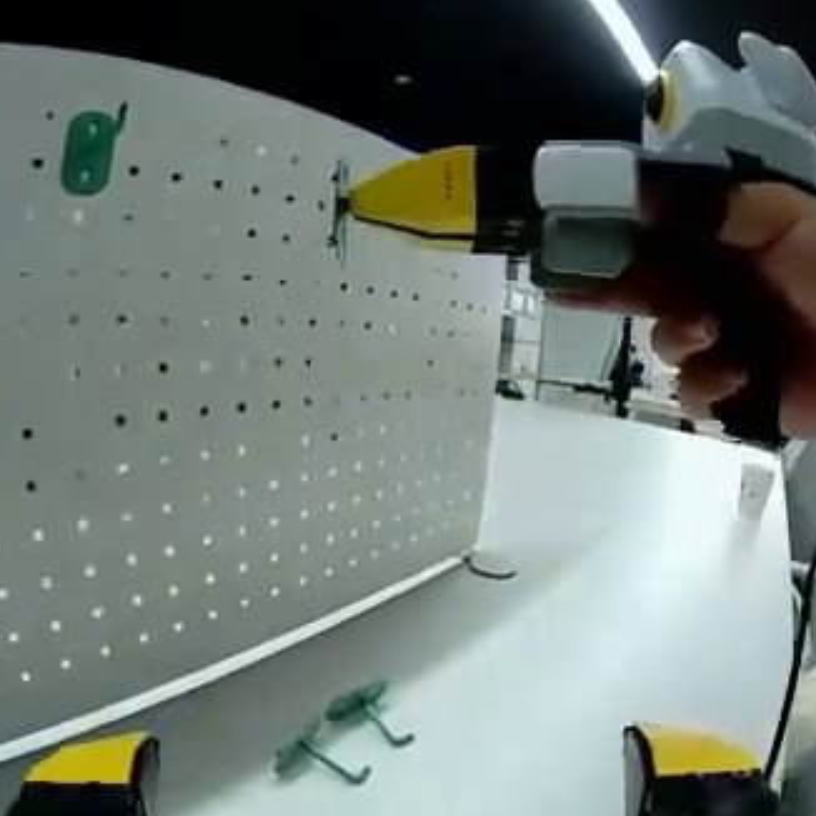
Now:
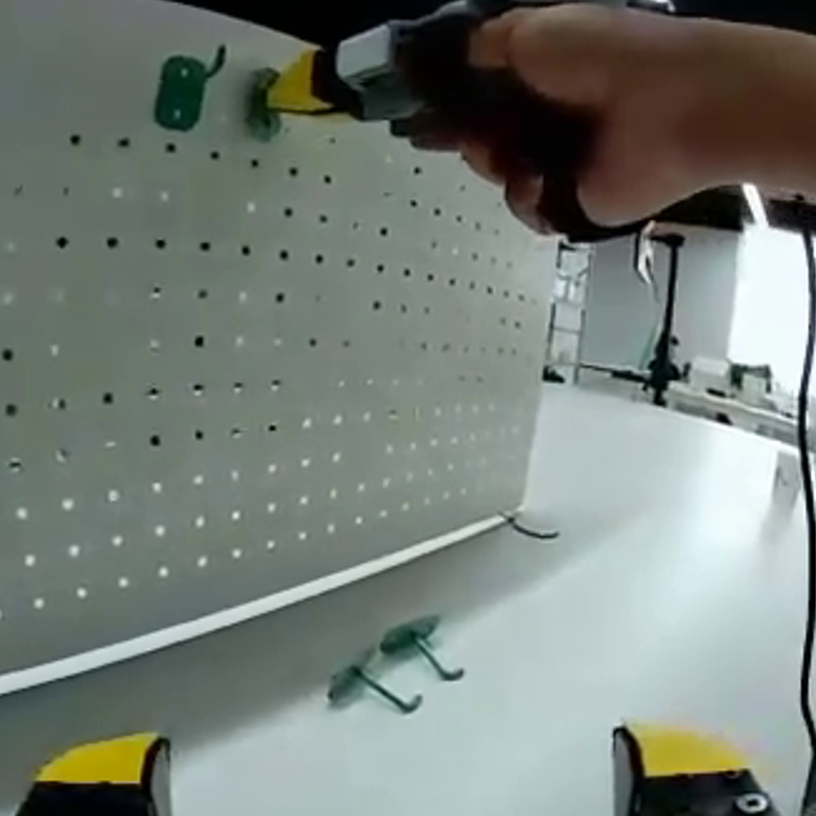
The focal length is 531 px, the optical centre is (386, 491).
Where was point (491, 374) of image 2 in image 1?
[448, 416]
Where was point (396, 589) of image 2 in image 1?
[348, 647]
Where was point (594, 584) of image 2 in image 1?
[552, 628]
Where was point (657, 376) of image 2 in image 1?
[618, 387]
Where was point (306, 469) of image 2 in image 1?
[244, 537]
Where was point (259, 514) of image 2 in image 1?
[198, 587]
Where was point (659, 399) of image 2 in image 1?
[621, 410]
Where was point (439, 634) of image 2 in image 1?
[388, 696]
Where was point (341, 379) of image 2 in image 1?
[275, 442]
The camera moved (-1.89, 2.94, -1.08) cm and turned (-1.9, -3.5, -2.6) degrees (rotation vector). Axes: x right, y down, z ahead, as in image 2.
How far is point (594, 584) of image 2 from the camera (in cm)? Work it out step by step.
In image 1: (552, 628)
Lens distortion: too large to triangulate
Estimated depth ~ 43.5 cm
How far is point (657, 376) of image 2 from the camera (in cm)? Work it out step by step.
In image 1: (618, 387)
Lens distortion: too large to triangulate
Estimated depth ~ 206.6 cm
